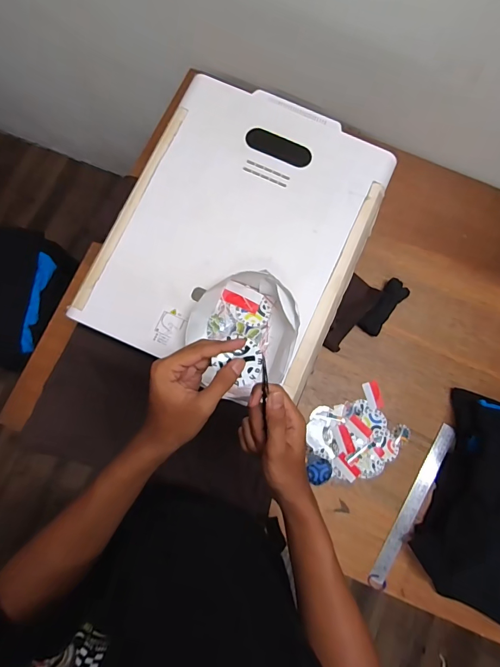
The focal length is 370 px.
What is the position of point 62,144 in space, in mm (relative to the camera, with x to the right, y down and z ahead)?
(-855, -858, 1684)

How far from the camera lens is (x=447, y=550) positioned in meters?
0.683

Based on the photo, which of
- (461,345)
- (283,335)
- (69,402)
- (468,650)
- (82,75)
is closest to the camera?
(283,335)

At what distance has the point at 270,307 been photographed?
23.73 inches

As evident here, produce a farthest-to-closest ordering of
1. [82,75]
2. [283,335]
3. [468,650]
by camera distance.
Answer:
[82,75] > [468,650] > [283,335]

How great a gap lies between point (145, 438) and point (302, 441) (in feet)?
0.566

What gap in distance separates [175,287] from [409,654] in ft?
5.525

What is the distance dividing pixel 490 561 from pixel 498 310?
49.1 centimetres

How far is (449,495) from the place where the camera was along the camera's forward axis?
27.61 inches

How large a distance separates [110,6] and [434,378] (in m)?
1.780

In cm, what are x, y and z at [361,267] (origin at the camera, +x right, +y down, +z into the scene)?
(24.5, -14.4, 81.4)

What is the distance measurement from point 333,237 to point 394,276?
0.772 feet

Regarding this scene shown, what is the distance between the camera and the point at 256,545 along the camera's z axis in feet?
1.832

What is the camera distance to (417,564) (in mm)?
702

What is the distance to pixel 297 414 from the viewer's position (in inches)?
16.63

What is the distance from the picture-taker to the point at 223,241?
631 millimetres

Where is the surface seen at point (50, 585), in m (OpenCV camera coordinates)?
(-0.195, 0.246, 0.362)

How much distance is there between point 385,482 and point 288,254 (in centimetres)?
48.3

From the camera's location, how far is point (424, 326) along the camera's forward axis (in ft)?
2.563

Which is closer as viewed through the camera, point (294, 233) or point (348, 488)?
point (294, 233)

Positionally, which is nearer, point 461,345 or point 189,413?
point 189,413

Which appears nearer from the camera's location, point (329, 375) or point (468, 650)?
point (329, 375)

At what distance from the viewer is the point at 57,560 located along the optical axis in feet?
1.200
